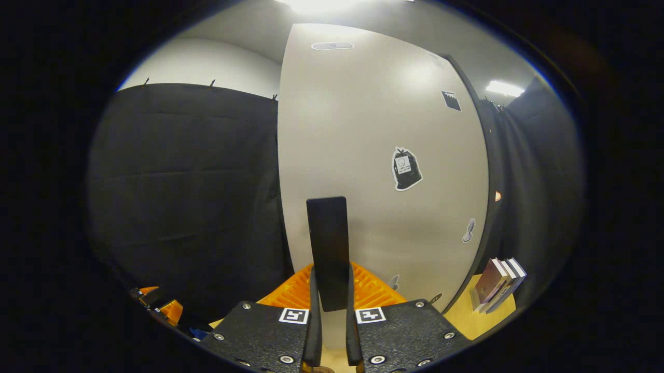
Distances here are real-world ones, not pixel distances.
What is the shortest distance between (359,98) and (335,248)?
0.552ft

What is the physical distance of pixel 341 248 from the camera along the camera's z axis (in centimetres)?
12.7

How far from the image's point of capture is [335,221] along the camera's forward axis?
12.5 cm

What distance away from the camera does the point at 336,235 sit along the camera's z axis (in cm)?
12.6

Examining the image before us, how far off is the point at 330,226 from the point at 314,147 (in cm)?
8.4

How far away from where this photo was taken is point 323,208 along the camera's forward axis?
12.4 cm

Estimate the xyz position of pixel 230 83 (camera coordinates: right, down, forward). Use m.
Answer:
(-1.193, -1.405, 1.252)

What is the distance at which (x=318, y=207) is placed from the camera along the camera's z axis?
124mm

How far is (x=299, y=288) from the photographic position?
0.097 m

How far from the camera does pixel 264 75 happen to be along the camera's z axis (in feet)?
5.632

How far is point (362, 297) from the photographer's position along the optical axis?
0.086 m

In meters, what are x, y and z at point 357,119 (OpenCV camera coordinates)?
(0.025, -0.081, 0.153)

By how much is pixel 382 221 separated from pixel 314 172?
0.086 metres

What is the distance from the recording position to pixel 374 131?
15.5 centimetres

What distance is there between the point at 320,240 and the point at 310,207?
3.0 centimetres

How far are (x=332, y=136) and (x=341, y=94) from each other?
5.9 cm

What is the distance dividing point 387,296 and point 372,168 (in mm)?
126

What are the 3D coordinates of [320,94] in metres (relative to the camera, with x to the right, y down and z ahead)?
(-0.013, -0.116, 0.151)
